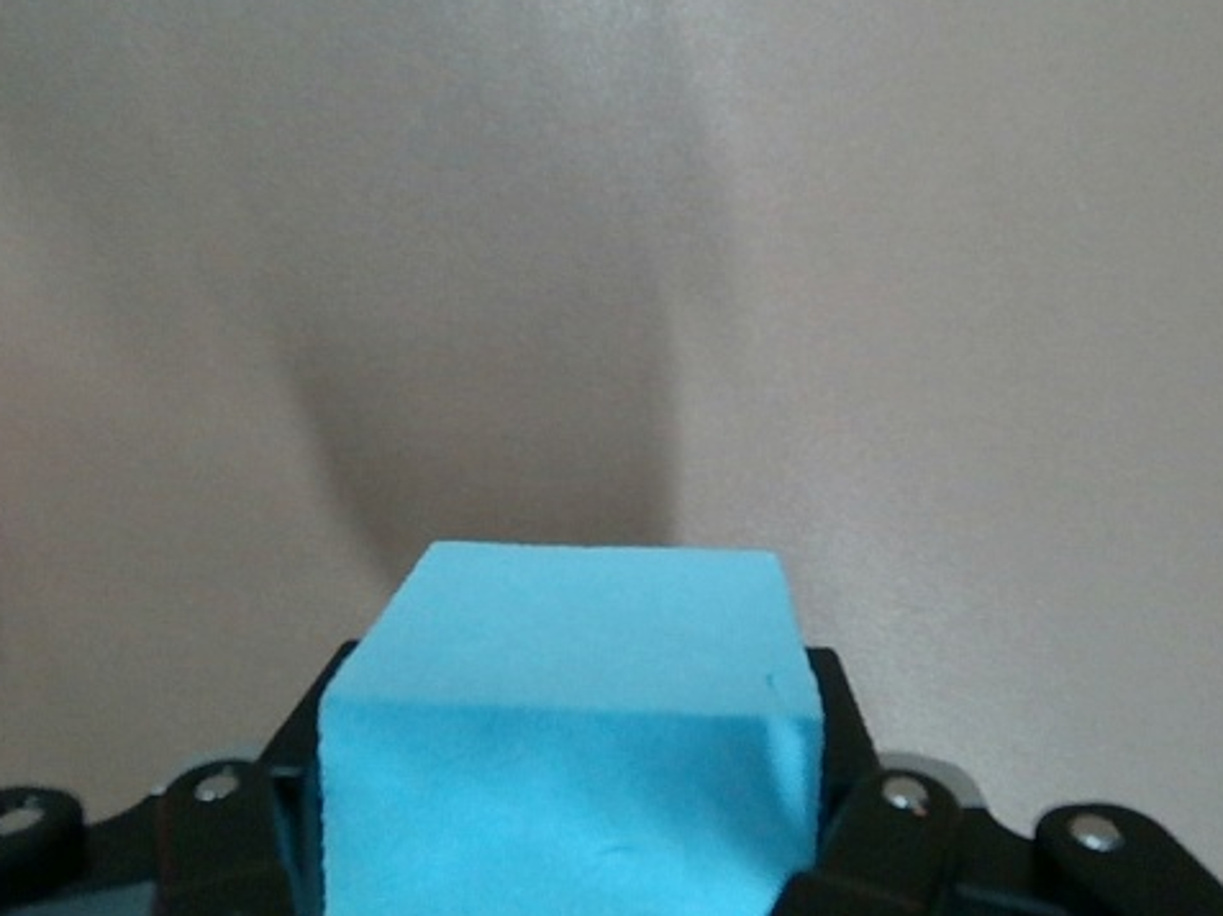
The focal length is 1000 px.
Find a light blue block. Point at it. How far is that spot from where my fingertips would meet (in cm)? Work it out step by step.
Where the fingertips would meet: at (589, 723), depth ≈ 16.4 cm
Light blue block: at (573, 735), depth ≈ 12.4 cm
Ahead = object depth - fingertip depth = 12.4 - 16.4 = -4.0 cm
Right of the fingertips ≈ 0.0 cm
Down from the fingertips ≈ -1.4 cm
Distance = √(ahead² + right² + down²) = √((-4.0)² + 0.0² + (-1.4)²) = 4.2 cm
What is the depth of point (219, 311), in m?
0.22
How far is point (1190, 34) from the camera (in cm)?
22.0
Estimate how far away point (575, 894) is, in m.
0.13
